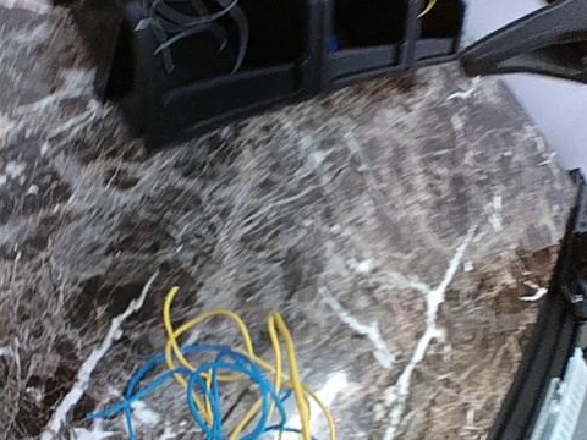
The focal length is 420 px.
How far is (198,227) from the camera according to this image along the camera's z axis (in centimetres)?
22.3

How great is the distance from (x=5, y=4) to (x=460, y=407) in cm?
42.3

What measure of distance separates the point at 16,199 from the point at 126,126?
0.075 meters

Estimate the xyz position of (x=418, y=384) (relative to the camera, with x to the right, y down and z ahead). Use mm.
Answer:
(83, 108, 256)

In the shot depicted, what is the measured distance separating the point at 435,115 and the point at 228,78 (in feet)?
0.817

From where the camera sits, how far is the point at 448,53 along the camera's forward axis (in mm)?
392

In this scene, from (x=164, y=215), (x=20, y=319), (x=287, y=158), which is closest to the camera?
(x=20, y=319)

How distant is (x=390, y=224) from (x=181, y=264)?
0.511 ft

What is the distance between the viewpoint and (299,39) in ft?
0.791

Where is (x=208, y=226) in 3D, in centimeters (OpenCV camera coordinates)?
(-4.6, 0.3, 22.6)

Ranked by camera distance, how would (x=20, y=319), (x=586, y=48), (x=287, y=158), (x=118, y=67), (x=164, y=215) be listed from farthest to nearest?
(x=287, y=158) → (x=164, y=215) → (x=118, y=67) → (x=20, y=319) → (x=586, y=48)

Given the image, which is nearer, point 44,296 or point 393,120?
point 44,296

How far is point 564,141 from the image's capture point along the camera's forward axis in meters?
0.587

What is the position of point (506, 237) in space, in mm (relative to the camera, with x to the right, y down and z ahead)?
(209, 15, 376)

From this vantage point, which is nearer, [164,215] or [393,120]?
[164,215]

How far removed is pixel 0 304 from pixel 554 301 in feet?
1.568

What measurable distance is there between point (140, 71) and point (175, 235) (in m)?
0.087

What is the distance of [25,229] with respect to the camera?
0.175 metres

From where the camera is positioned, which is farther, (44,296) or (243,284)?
(243,284)

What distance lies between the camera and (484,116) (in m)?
0.451

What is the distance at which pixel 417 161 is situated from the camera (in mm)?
342

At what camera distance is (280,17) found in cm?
24.3

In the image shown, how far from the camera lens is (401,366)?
0.254 meters
